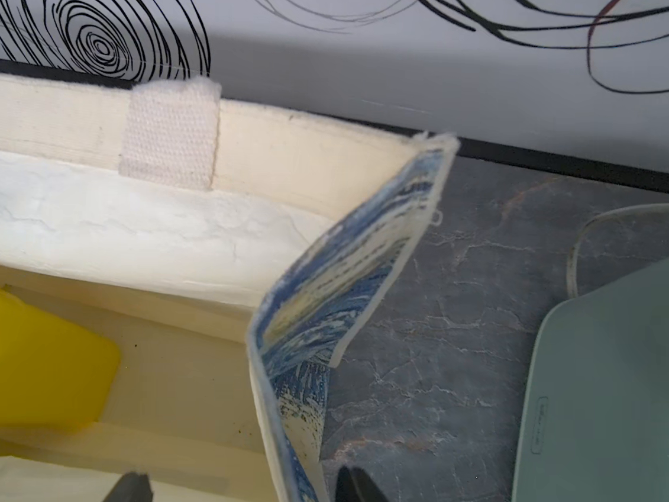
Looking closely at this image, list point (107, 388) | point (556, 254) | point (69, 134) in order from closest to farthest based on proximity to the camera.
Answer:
point (69, 134)
point (107, 388)
point (556, 254)

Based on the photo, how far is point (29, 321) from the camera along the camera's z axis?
0.669 ft

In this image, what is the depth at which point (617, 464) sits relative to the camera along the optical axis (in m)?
0.256

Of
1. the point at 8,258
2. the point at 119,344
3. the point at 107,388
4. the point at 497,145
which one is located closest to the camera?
the point at 8,258

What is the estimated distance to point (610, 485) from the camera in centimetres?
25.7

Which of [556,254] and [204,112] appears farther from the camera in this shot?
[556,254]

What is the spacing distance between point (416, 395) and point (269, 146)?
28.2 cm

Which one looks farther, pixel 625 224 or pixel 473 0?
pixel 625 224

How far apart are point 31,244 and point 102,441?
0.215m

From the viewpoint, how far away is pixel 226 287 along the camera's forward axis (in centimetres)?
18.8

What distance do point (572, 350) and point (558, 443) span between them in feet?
0.205

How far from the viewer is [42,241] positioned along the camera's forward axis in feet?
0.547

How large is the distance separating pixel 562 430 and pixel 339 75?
35.1 cm

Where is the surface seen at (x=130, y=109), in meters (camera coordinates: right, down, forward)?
(-0.080, -0.052, 0.143)

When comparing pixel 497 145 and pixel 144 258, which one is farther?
pixel 497 145

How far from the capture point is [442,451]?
1.158ft

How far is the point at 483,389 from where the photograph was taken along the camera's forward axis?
37.5cm

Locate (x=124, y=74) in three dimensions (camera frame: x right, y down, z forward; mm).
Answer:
(-278, -218, 480)

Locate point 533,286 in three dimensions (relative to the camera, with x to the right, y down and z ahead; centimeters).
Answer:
(17.2, 3.2, 41.4)

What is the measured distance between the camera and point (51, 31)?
0.442 metres

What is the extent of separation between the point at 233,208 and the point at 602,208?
40.9 cm

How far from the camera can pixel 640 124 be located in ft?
1.458

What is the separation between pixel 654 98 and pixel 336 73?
0.895 feet
